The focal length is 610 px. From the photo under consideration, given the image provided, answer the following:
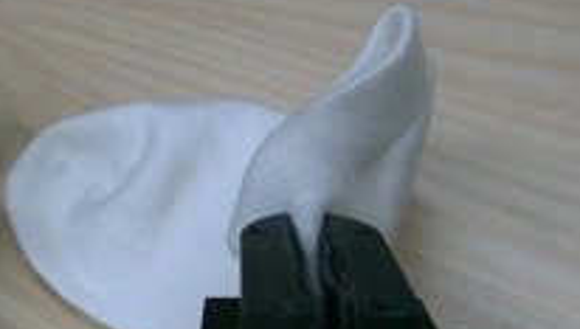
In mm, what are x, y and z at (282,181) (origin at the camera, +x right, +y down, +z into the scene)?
(-1, 3, 107)

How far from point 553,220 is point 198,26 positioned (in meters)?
0.136

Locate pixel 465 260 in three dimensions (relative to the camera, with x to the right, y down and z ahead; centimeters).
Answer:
(4.4, 2.4, 15.6)

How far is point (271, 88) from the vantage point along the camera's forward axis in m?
0.201

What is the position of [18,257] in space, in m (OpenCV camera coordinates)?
(-0.085, 0.029, 0.184)

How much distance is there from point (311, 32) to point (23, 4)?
0.418 feet

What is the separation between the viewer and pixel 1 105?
224mm

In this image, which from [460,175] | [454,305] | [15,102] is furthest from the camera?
[15,102]

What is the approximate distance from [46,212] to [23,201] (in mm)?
11

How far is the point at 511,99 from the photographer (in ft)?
0.594

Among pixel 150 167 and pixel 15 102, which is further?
pixel 15 102

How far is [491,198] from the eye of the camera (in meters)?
0.165

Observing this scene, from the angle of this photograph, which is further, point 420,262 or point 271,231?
point 420,262

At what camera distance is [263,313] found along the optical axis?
0.076m

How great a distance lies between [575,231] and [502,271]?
0.021 m

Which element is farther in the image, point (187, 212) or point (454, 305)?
point (187, 212)

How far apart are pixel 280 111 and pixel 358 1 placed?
51mm

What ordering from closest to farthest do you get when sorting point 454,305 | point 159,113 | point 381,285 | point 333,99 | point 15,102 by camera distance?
1. point 381,285
2. point 333,99
3. point 454,305
4. point 159,113
5. point 15,102

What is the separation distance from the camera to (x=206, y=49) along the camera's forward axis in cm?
21.8

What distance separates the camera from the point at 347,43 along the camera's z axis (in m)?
0.206

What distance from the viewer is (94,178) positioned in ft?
0.613

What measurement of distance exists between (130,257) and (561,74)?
13.3 cm

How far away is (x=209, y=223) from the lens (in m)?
0.170
